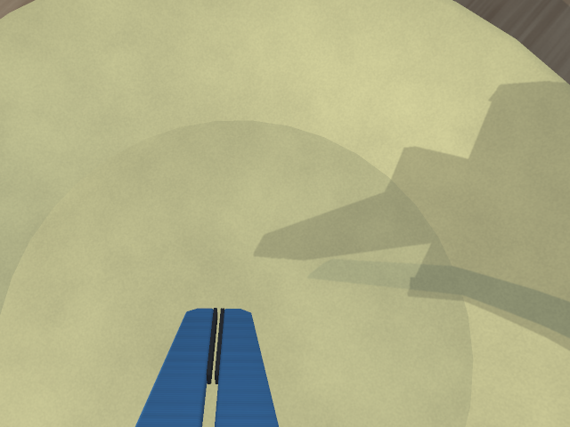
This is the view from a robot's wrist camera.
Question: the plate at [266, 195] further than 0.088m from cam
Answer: yes

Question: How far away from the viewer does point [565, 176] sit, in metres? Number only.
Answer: 0.148

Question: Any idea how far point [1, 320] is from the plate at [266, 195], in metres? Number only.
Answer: 0.095

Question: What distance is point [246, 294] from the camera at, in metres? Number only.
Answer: 0.151

